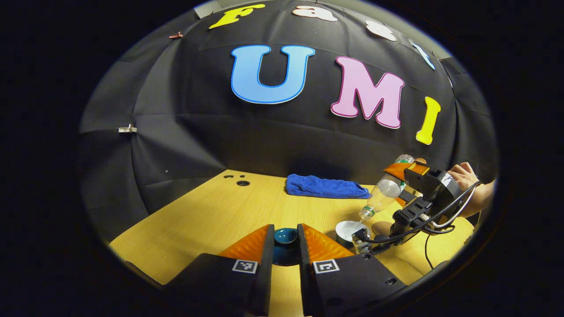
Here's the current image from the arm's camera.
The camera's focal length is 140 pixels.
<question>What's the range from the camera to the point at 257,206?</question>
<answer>39.9cm.</answer>
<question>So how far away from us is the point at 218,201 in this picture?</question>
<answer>38.7cm.</answer>
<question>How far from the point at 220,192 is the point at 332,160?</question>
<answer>47.5cm.</answer>
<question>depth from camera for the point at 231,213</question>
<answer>33.8cm.</answer>
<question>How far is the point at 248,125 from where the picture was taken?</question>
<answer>54.4cm.</answer>
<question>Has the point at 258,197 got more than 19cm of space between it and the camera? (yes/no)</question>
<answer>Yes.</answer>
